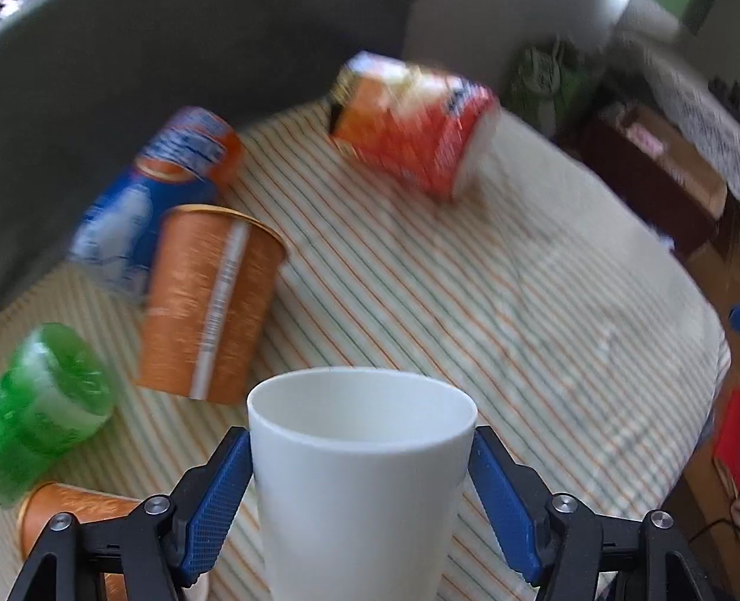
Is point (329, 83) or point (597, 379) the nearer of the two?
point (597, 379)

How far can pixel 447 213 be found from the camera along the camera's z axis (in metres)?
0.25

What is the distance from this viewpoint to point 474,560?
14.7 cm

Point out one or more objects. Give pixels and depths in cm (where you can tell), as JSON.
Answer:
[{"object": "orange paper cup", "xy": [209, 305], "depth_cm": 14.4}, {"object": "large orange jar", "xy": [415, 129], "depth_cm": 19.7}, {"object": "plain white cup", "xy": [359, 505], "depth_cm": 8.2}, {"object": "green bottle", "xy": [39, 405]}, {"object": "striped cloth", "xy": [545, 323], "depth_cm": 21.3}, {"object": "blue-orange can", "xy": [156, 193], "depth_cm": 17.2}]

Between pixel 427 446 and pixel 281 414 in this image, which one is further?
pixel 281 414

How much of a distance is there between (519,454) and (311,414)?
0.12 meters

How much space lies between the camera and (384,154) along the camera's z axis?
22.3cm

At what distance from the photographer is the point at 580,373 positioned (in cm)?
19.9

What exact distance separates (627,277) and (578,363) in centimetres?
9.5

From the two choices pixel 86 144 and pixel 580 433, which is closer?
pixel 580 433

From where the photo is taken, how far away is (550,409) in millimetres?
187

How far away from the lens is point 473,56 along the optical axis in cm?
44.5

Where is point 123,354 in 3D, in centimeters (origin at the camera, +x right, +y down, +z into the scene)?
(-15.3, 3.0, 18.6)

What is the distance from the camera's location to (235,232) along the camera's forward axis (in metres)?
0.15

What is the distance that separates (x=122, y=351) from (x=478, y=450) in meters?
0.21

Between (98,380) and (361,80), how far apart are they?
0.24 metres

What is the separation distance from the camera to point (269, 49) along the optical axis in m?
0.26

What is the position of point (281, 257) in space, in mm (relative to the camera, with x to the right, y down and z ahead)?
(-44, -22, 179)
